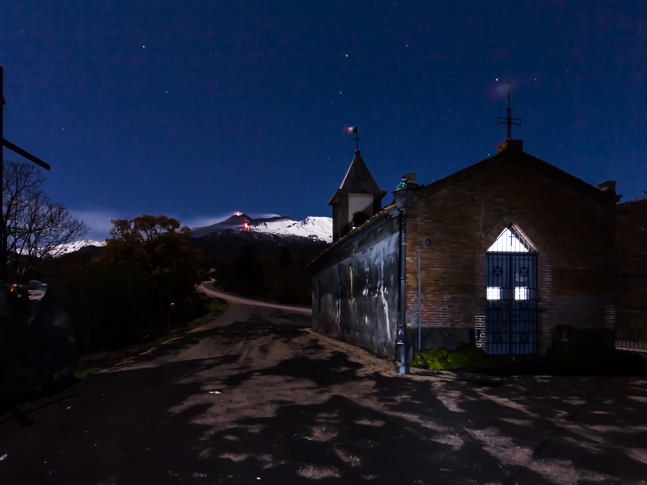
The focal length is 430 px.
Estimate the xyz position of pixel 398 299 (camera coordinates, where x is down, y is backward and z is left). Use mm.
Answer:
(1775, -13274, -2268)

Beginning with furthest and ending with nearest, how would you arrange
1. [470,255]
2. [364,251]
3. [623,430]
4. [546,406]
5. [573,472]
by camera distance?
[364,251] > [470,255] > [546,406] > [623,430] > [573,472]

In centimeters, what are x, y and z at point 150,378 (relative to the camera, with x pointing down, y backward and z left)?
(355, -1076, 450)

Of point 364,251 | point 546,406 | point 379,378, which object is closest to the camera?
point 546,406

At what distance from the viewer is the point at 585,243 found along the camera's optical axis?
13.8 meters

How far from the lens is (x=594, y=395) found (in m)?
9.05

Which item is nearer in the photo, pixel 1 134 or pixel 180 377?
pixel 1 134

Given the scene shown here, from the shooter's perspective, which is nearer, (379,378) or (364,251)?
(379,378)

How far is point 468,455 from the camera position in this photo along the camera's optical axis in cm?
563

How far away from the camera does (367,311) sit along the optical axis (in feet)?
54.2

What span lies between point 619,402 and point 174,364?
11504mm

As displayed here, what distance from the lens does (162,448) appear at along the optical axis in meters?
5.70

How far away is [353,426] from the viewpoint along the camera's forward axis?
675cm

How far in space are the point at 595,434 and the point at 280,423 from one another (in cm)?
470

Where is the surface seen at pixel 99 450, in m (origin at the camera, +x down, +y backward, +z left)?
(2.84, -5.60, 3.05)

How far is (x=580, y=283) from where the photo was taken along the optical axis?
13.7 m

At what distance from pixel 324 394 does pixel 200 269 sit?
104 feet

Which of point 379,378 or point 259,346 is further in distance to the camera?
point 259,346

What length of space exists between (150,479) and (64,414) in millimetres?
3765

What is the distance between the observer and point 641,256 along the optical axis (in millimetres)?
33563

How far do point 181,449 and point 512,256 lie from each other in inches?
448

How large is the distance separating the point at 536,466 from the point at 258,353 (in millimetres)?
11526

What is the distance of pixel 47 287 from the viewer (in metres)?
9.80
